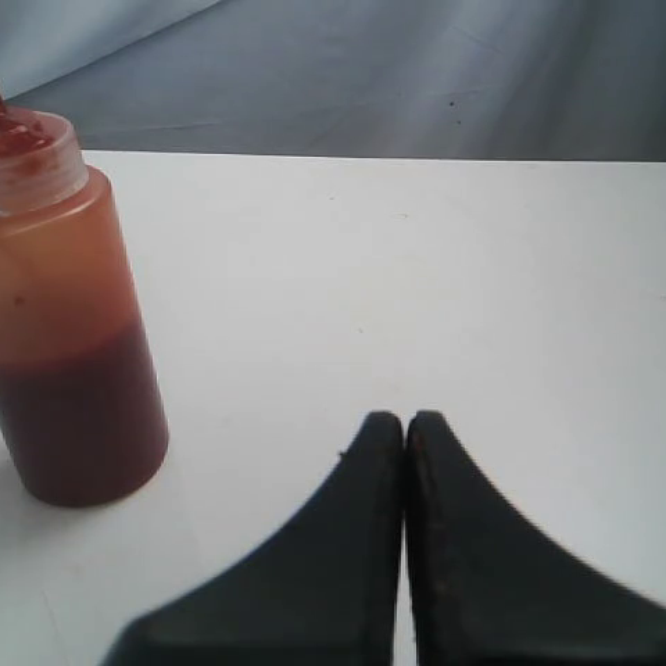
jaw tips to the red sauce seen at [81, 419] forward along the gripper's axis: 17.6 cm
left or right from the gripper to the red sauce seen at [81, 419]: left
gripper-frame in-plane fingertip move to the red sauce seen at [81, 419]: 14.2 cm left, 8.4 cm down
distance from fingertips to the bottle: 20.7 cm
